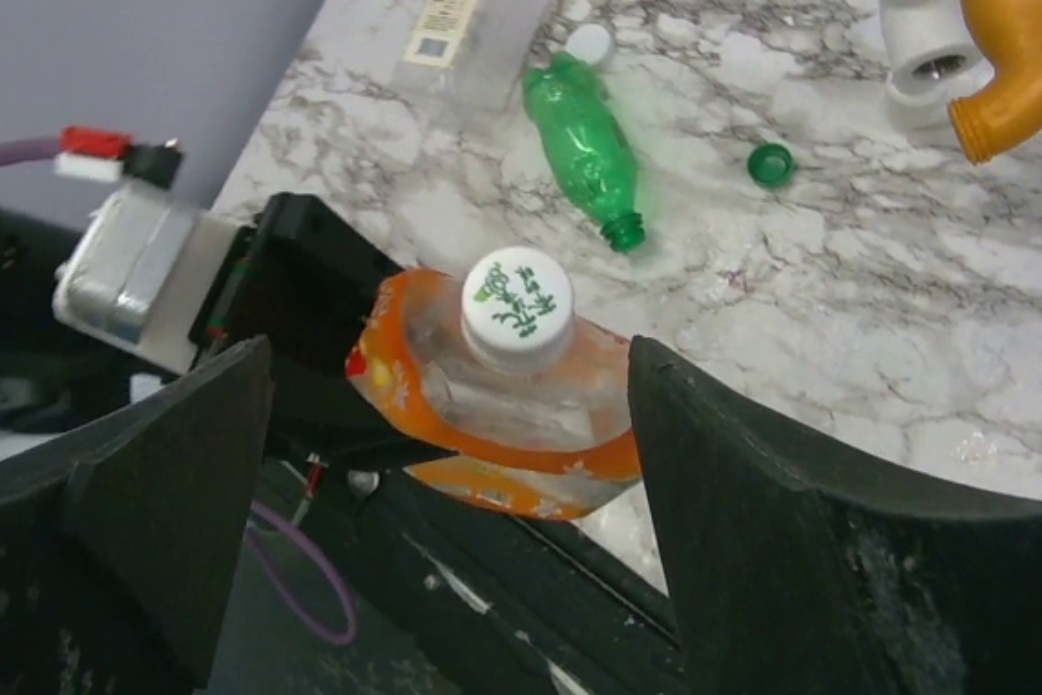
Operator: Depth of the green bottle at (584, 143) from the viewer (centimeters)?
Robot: 52.0 centimeters
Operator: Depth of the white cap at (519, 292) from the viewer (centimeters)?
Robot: 18.2 centimeters
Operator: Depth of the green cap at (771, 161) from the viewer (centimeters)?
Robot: 49.8 centimeters
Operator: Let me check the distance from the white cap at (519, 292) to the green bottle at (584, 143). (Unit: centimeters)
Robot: 35.8 centimeters
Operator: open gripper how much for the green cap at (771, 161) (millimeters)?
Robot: 30 millimeters
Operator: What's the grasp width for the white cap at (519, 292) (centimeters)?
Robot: 2.8 centimeters
